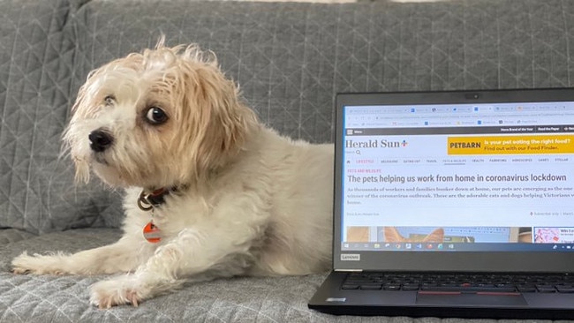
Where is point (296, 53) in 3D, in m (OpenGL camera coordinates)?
(0.02, 0.28, -1.75)

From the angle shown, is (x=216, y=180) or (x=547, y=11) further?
(x=547, y=11)

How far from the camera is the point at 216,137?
1.24m

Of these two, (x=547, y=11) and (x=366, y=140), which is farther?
(x=547, y=11)

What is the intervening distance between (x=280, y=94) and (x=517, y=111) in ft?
2.27

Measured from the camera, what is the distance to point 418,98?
1.21 meters

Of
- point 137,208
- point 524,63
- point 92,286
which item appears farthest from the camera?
point 524,63

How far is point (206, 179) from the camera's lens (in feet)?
4.21

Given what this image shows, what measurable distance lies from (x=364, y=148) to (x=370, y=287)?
0.90 feet

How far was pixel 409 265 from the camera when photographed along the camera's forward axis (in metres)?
1.14

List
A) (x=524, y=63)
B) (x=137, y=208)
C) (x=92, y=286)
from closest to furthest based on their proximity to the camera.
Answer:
(x=92, y=286) < (x=137, y=208) < (x=524, y=63)

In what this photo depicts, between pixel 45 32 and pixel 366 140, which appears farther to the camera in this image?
pixel 45 32

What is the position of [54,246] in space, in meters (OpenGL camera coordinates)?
(-0.52, -0.19, -1.53)

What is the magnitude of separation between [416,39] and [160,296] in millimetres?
971

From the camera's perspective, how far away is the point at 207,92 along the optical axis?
4.09ft

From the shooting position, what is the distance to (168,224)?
4.32ft

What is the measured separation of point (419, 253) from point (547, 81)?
708 millimetres

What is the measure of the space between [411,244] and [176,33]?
0.96 metres

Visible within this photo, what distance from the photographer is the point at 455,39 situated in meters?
1.71

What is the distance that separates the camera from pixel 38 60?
72.7 inches

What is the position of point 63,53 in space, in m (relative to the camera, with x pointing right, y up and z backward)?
(-0.61, 0.29, -1.86)

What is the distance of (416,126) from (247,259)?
397 millimetres

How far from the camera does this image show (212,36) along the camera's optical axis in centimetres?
180
